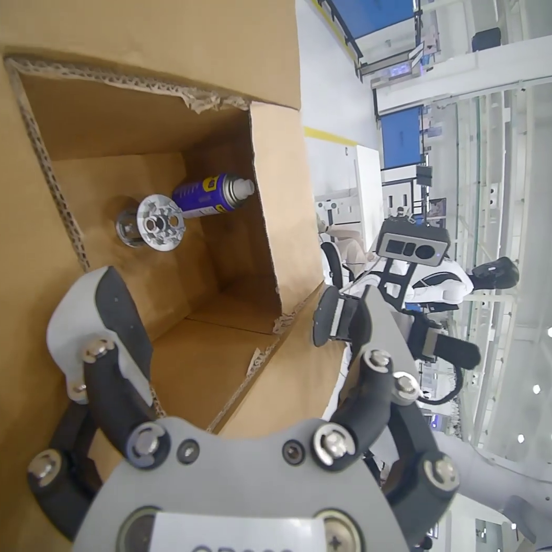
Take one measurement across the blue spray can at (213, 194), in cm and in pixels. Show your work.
Real span ≈ 4.2 cm
Edge pixels: (209, 177), (219, 213)
Span in pixels = √((219 - 209)² + (213 - 177)²) = 37 px
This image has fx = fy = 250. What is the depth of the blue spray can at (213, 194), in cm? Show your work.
Depth = focal length · real span / span in pixels = 250 · 4.2 / 37 = 28.4 cm
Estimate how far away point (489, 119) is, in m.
4.47
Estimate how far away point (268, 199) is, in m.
0.24
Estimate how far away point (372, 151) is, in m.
1.67
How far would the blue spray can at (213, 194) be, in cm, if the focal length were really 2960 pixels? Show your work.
Depth = focal length · real span / span in pixels = 2960 · 4.2 / 37 = 336.0 cm
